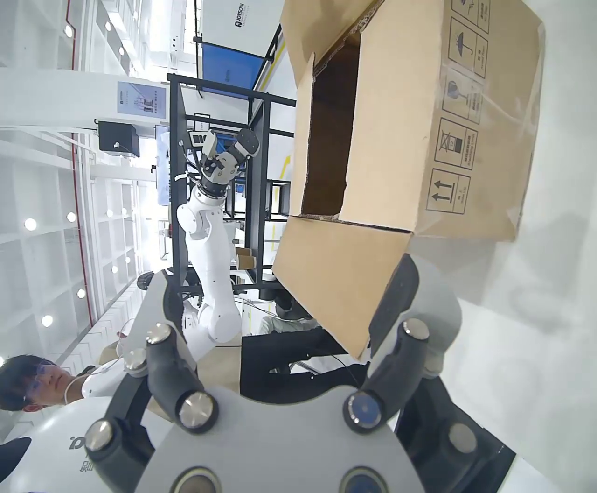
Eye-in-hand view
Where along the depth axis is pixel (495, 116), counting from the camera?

Estimated at 19.3 cm.

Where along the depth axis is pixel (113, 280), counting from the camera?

Estimated at 493.0 cm.

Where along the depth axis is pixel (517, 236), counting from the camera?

Estimated at 24.2 cm.

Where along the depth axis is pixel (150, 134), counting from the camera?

Estimated at 340.2 cm.

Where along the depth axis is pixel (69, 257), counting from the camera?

Estimated at 401.8 cm.

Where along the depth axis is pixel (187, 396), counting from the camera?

Estimated at 6.1 cm.

